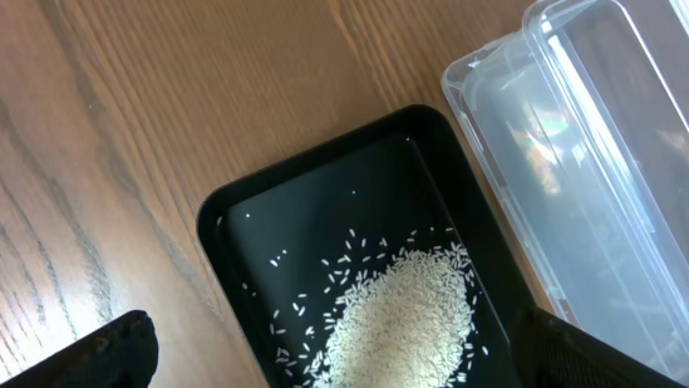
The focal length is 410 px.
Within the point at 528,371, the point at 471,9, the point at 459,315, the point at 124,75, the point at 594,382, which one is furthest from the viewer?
the point at 471,9

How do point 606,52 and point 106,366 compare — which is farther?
point 606,52

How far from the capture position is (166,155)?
275 mm

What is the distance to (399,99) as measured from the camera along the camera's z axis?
329mm

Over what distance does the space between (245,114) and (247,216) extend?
7.4 centimetres

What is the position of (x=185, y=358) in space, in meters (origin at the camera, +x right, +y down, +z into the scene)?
(-0.105, 0.108, 0.264)

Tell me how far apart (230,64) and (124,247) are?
0.15m

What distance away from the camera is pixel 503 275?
0.32m

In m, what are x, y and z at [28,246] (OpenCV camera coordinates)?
(-0.199, 0.033, 0.247)

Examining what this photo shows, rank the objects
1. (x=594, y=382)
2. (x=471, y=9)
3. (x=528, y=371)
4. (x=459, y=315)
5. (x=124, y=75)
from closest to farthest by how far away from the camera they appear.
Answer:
(x=594, y=382) → (x=528, y=371) → (x=124, y=75) → (x=459, y=315) → (x=471, y=9)

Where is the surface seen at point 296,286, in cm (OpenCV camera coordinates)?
(-3.4, 6.5, 28.6)

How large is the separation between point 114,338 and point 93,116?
0.786ft

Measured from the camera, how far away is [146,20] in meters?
0.28

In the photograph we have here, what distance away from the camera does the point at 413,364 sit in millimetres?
301

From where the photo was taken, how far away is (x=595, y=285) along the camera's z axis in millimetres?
312

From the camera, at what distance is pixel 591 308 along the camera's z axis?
328 millimetres

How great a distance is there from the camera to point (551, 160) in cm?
29.0

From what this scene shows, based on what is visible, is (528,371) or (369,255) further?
(369,255)

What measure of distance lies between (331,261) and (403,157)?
9.7 centimetres

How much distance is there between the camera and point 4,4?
0.26 m

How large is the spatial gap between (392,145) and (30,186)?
9.79 inches

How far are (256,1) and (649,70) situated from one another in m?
0.31

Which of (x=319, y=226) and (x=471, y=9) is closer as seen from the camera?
(x=319, y=226)
